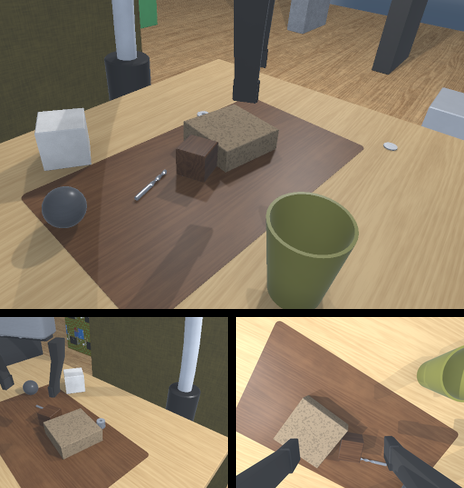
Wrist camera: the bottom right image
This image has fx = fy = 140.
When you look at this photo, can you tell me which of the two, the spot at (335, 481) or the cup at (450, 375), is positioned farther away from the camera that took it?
the spot at (335, 481)
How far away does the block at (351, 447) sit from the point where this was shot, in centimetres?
25 cm
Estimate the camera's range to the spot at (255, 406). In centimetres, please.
27 cm
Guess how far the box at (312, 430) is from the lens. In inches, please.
10 in
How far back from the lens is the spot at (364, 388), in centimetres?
26 cm
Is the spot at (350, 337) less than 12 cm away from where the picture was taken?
no
